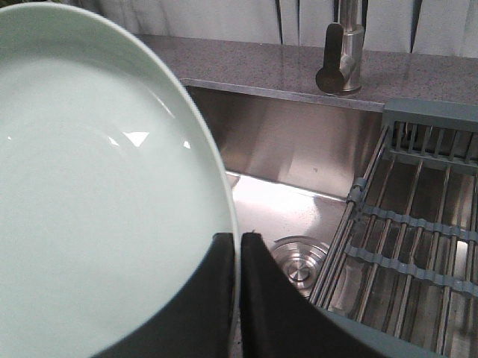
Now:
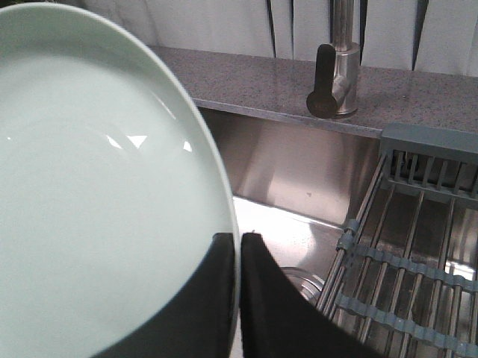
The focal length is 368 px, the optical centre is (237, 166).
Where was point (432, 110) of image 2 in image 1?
[429, 86]
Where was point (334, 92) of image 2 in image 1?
[341, 68]
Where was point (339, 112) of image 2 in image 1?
[345, 89]
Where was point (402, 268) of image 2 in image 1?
[404, 223]
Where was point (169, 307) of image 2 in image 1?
on the gripper
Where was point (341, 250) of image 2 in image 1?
[351, 202]
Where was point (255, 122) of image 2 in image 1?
[265, 102]
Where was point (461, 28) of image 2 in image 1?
[455, 13]
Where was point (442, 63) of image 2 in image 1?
[438, 45]
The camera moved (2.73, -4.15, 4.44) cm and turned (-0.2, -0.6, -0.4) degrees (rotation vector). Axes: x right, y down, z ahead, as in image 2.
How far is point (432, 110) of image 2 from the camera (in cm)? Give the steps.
Same point in image 1: (429, 86)
Lens distortion: small
With the camera's turn undone = (429, 86) rotated by (0.2, 0.6, 0.4) degrees = (435, 86)
Parallax in y = 86 − 110 = -24 px
Pixels from centre = 86 − 166 = -80 px
Depth = (focal length × move down − pixels from centre × move ahead) ÷ parallax = (368 × (-4.15) − (-80) × 4.44) ÷ (-24) = (-1527.2 − (-355.2)) ÷ (-24) = -1172 ÷ (-24) = 48.8 cm
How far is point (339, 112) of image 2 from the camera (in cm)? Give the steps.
Same point in image 1: (345, 89)
Lens distortion: small
With the camera's turn undone = (345, 89) rotated by (0.2, 0.6, 0.4) degrees = (350, 88)
Parallax in y = 88 − 112 = -24 px
Pixels from centre = 88 − 166 = -78 px
Depth = (focal length × move down − pixels from centre × move ahead) ÷ parallax = (368 × (-4.15) − (-78) × 4.44) ÷ (-24) = (-1527.2 − (-346.32)) ÷ (-24) = -1180.88 ÷ (-24) = 49.2 cm
